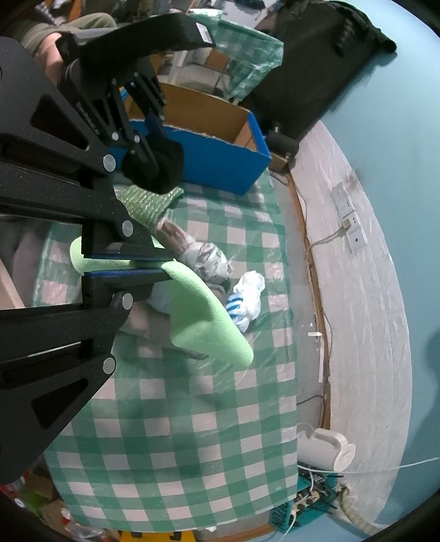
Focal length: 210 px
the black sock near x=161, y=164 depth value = 0.183m
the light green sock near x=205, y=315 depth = 0.136m
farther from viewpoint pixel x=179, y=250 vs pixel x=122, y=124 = Pixel x=179, y=250
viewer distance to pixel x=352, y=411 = 0.547m
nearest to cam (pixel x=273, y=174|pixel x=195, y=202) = Pixel x=195, y=202
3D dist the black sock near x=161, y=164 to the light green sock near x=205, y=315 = 0.147m
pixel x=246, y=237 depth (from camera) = 0.374m
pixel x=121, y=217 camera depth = 0.075m
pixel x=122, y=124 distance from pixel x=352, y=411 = 1.011m
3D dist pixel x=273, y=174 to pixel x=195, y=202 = 0.987m
